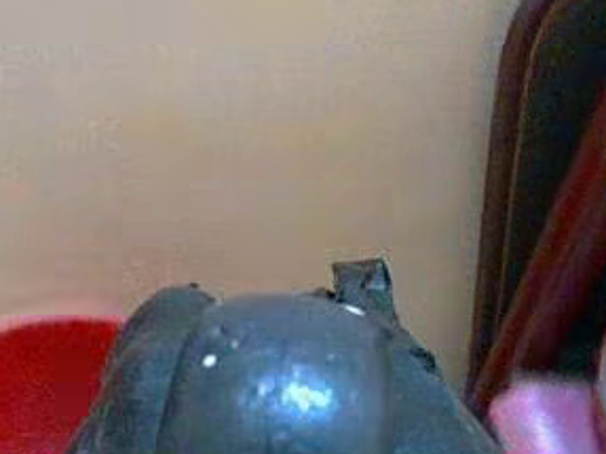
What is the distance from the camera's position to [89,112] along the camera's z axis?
25.45 inches

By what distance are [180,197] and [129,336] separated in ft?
2.072

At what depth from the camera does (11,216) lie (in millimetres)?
700

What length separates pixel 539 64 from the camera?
0.605m

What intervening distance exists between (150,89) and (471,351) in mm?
365

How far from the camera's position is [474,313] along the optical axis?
29.82 inches

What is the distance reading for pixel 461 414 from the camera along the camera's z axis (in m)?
0.073

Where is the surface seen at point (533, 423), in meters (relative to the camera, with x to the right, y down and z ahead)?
(0.169, 0.146, 0.654)

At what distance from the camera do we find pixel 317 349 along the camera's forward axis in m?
0.063

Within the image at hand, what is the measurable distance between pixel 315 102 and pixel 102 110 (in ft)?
0.534

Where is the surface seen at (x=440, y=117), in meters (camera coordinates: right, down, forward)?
(0.103, -0.084, 0.684)

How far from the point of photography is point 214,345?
0.064 meters

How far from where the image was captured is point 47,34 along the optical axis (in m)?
0.604

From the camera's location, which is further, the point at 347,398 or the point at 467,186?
the point at 467,186

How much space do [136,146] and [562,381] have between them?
0.376 metres

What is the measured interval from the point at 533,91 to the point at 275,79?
7.10 inches

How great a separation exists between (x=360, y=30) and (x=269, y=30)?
65 millimetres

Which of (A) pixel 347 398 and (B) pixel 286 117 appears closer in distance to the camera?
(A) pixel 347 398

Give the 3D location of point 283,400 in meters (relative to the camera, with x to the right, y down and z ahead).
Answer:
(-0.001, 0.012, 0.059)

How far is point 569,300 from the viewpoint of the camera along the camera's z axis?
65.1 centimetres
